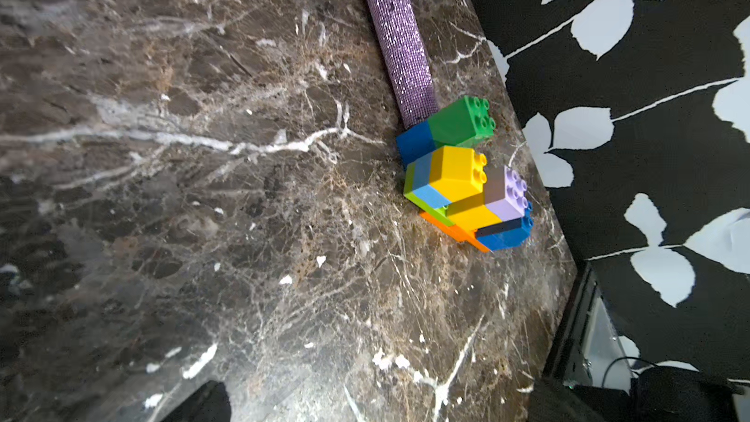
The yellow block at (462, 177) is to the right of the end effector, true? True or false?
True

Is the glittery purple microphone at (395, 33) less than 0.6 metres from where the fingers end? True or false?
True

How far forward until the jaws are level with the yellow block at (462, 177) (meters)?
Around 0.166 metres

